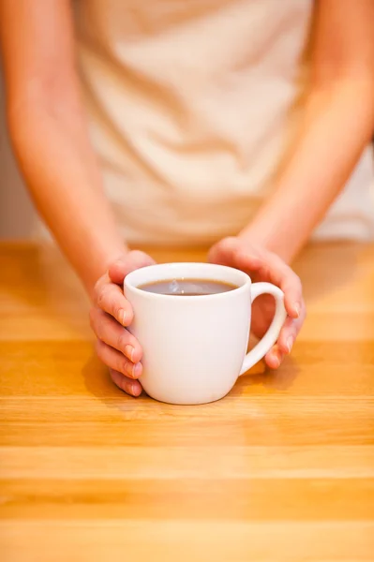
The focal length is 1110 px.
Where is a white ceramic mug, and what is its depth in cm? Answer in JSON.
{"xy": [196, 331], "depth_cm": 76.8}
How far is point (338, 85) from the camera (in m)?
1.071
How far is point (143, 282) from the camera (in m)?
0.831
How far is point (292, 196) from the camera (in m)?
0.984
